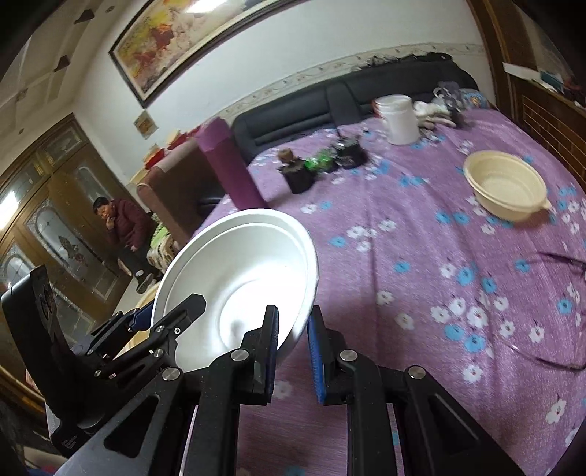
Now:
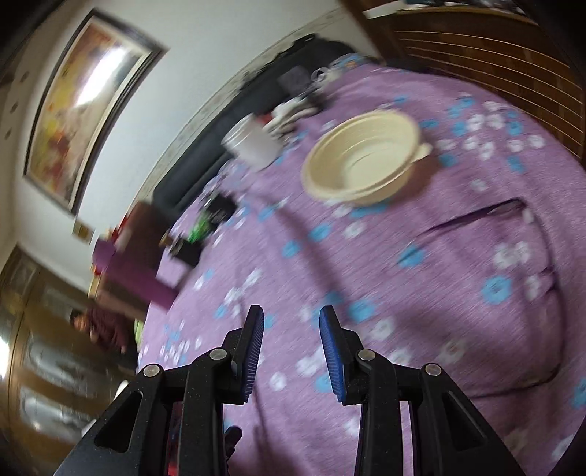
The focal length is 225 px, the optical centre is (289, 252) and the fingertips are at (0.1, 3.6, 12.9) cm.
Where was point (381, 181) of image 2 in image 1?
[518, 206]
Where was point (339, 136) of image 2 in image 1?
[491, 159]
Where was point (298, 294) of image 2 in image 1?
[441, 254]
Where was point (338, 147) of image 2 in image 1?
[487, 166]
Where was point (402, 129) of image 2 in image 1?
[536, 184]
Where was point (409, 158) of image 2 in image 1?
[540, 204]
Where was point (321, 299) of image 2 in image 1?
[467, 264]
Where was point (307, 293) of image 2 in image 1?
[452, 256]
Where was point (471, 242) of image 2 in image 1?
[557, 273]
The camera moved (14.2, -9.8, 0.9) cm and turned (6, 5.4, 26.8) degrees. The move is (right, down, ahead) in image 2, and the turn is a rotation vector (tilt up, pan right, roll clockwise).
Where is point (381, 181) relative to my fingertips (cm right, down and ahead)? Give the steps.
In image 1: (518, 206)
Lens distortion: too large to triangulate
Estimated depth: about 18.2 cm
Right of the camera: about 8.3 cm
Down from the camera: about -6.4 cm
From the fingertips = (right, down, depth) - fingertips = (8.3, -6.4, 18.2) - (0.1, 3.6, 12.9) = (8.2, -10.0, 5.3) cm
Between the fingers? no
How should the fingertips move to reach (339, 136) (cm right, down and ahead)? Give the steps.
In image 1: (491, 159)
Lens distortion: too large to triangulate
Estimated depth: about 27.4 cm
Right of the camera: about 6.9 cm
Down from the camera: about -16.0 cm
From the fingertips = (right, down, depth) - fingertips = (6.9, -16.0, 27.4) - (0.1, 3.6, 12.9) = (6.8, -19.6, 14.5) cm
Between the fingers? no
